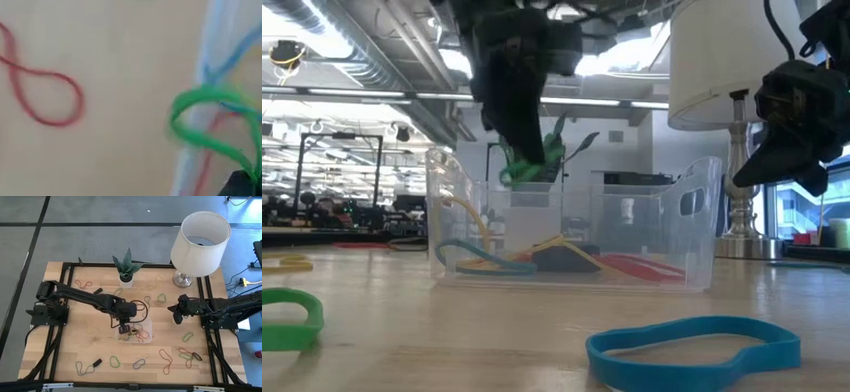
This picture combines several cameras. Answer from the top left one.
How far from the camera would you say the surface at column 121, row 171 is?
20.3 centimetres
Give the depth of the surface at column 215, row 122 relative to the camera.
19.7 centimetres
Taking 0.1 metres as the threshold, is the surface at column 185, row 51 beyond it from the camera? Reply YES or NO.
YES
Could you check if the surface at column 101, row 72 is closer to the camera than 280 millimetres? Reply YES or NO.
YES
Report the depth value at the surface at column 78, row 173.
20.6 centimetres
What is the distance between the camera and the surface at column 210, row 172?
19.4 centimetres
